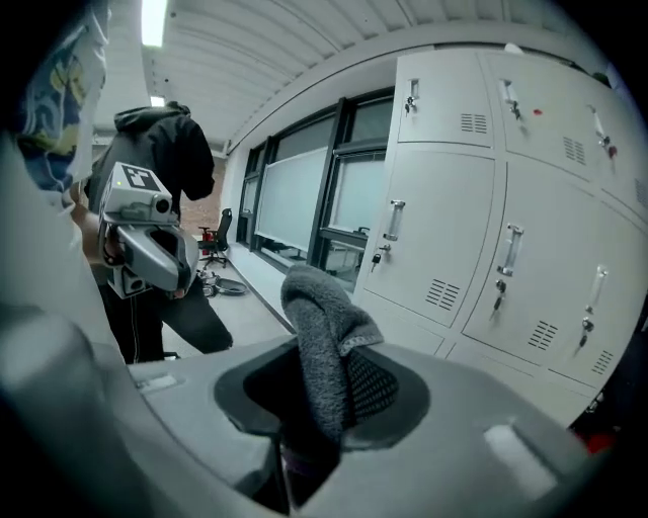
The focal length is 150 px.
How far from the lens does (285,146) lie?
227.9cm

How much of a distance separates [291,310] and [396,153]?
48.5 cm

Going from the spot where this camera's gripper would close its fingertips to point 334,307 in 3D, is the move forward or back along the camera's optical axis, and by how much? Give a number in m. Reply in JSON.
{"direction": "back", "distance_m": 0.021}

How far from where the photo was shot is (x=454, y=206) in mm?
282

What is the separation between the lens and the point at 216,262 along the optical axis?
2845 millimetres

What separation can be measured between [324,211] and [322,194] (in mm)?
178

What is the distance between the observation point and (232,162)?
10.006ft

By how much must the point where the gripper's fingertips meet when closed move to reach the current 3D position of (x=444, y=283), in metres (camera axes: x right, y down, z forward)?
(0.290, 0.006, 0.197)

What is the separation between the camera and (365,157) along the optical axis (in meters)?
1.262

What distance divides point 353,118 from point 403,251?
6.146 feet

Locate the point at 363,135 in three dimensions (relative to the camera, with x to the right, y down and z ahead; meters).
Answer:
(0.412, -1.299, 1.322)

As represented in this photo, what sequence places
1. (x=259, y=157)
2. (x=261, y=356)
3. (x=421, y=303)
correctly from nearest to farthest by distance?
(x=261, y=356) → (x=421, y=303) → (x=259, y=157)

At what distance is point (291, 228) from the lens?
6.675 feet

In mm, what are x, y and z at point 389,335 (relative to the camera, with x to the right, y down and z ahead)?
(188, 224, 399)

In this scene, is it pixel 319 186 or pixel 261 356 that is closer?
pixel 261 356

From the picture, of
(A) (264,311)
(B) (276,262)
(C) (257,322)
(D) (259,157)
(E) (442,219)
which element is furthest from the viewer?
(D) (259,157)

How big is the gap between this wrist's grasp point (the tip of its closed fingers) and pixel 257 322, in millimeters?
1707

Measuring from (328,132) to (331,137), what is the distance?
0.367 m

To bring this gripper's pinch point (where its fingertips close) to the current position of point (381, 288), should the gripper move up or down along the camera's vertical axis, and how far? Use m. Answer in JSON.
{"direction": "down", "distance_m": 0.034}

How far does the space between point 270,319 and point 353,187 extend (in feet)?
5.424

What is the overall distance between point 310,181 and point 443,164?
1.691 m

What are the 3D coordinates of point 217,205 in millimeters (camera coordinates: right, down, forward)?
(-2990, -1472, 3623)

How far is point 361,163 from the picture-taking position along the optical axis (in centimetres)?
129.0

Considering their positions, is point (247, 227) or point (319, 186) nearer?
point (319, 186)

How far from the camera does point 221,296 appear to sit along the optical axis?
178.8 cm

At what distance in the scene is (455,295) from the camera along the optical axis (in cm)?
28.5
